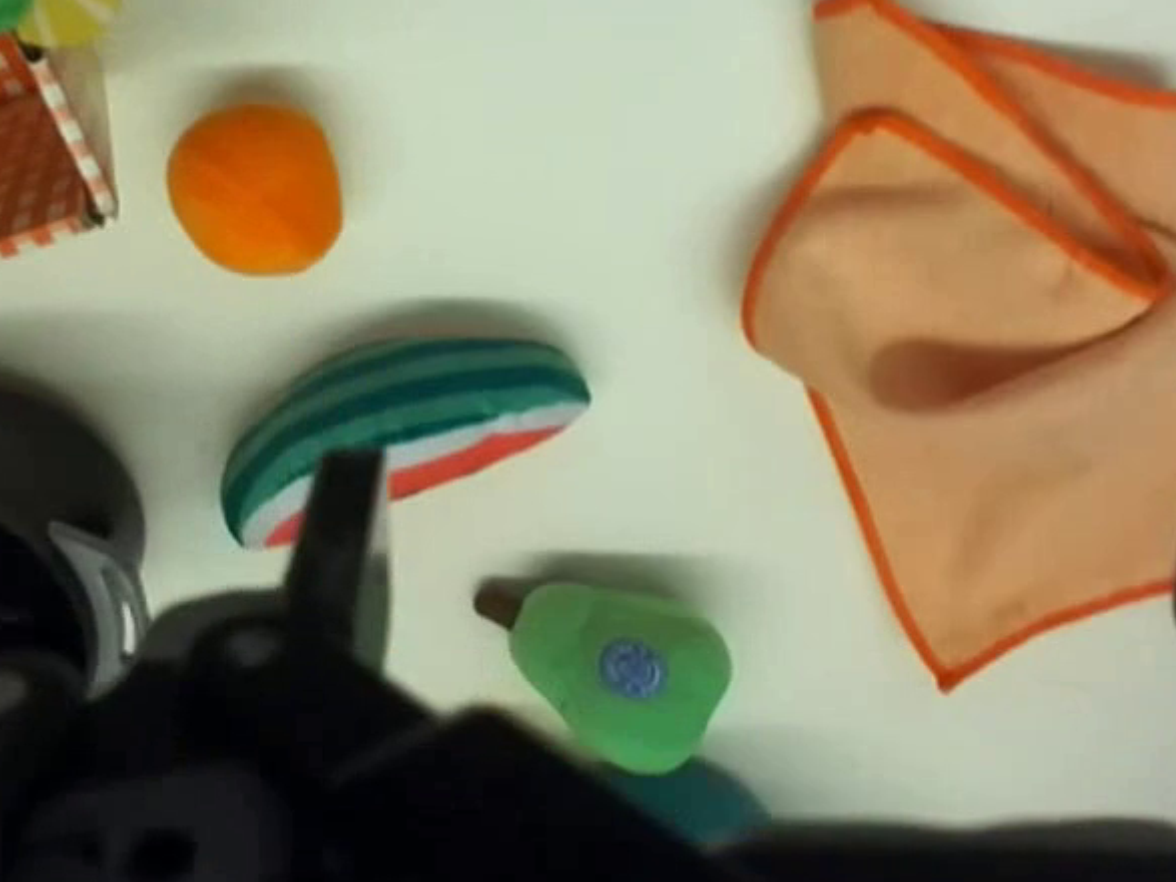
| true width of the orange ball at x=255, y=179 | 5.1cm |
